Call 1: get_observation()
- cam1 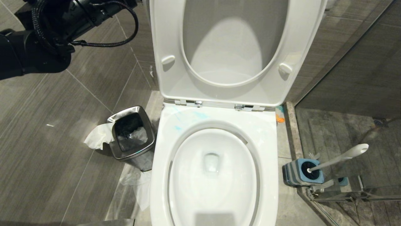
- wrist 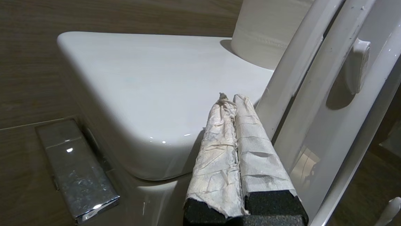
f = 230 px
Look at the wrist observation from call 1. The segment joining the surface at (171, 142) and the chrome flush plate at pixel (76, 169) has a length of 0.063 m.
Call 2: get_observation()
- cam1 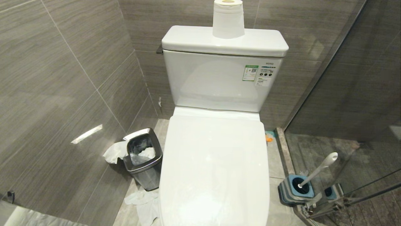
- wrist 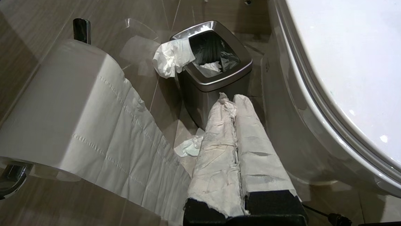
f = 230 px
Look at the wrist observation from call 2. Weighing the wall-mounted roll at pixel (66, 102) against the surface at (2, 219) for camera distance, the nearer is the wall-mounted roll at pixel (66, 102).
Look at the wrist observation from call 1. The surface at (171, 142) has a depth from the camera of 0.123 m.
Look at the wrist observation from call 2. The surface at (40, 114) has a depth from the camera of 0.157 m.
